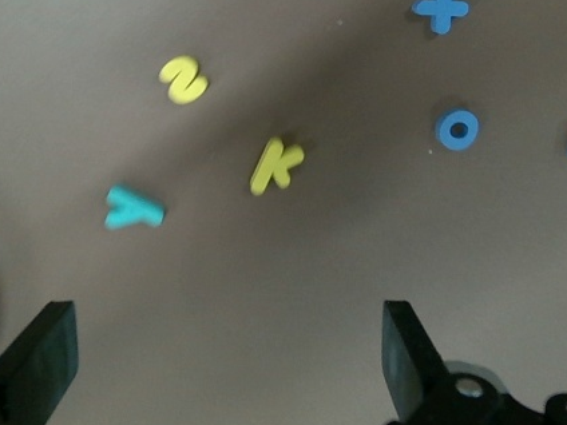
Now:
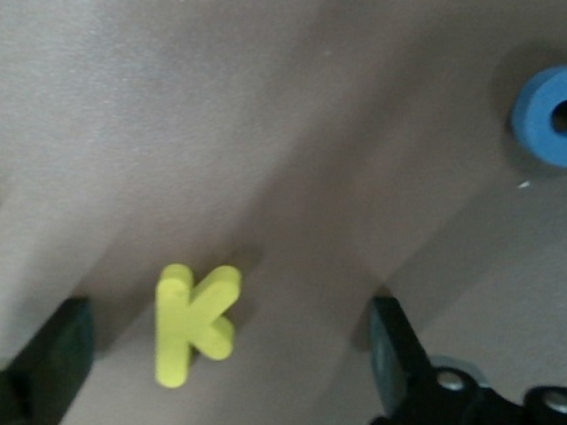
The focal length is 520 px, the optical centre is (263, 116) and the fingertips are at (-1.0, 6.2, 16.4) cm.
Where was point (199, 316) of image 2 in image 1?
[282, 164]
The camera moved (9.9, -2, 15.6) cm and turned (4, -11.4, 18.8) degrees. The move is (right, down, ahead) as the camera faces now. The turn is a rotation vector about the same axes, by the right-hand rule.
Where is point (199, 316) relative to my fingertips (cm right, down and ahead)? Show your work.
In image 1: (282, 164)
Lens distortion: small
Without the rotation = (282, 164) rotated by (-4, 11.4, -18.8) degrees = (408, 176)
Parallax in x = 408 − 199 = 209 px
Pixels from centre = 408 − 263 = 145 px
Depth = (focal length × move right − pixels from centre × move ahead) / parallax = (520 × 9.9 − 145 × 15.6) / 209 = (5148 − 2262) / 209 = 2886 / 209 = 13.8 cm
Right of the camera = (x − centre x) × depth / focal length = (199 − 263) × 13.8 / 520 = -1.7 cm
Down from the camera = (y − centre y) × depth / focal length = (316 − 116) × 13.8 / 520 = 5.3 cm
From the fingertips = (right, down, depth) − fingertips = (-1.7, 5.3, 13.8) − (-1.0, 6.2, 16.4) = (-0.7, -0.9, -2.6) cm
Would the fingertips close on that exact spot? maybe
